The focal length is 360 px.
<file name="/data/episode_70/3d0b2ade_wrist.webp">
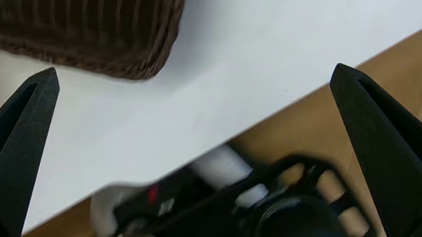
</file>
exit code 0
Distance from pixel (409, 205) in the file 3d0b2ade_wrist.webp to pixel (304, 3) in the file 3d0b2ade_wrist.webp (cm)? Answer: 36.2
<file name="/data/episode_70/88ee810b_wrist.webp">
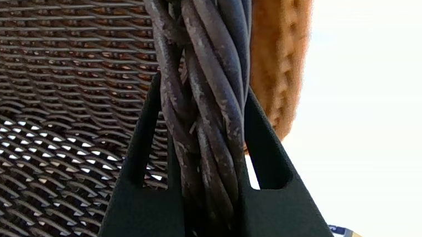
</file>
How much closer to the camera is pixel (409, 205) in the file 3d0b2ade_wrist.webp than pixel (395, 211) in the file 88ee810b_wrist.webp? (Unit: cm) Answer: 33.9
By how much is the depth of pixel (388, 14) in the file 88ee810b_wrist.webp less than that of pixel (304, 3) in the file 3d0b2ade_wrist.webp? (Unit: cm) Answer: 6.3
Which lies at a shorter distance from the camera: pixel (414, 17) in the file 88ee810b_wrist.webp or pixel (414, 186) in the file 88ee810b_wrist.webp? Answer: pixel (414, 17) in the file 88ee810b_wrist.webp
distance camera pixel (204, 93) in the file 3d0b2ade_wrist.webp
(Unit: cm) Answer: 40.8
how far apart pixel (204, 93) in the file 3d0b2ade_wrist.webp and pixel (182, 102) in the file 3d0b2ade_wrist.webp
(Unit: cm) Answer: 2.7
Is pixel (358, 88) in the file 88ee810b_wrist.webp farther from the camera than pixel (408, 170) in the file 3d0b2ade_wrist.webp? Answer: Yes
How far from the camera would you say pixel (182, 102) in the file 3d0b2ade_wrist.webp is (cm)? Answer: 40.3
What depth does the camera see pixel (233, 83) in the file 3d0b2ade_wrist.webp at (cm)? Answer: 41.3
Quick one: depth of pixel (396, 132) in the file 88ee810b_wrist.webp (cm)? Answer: 41.0
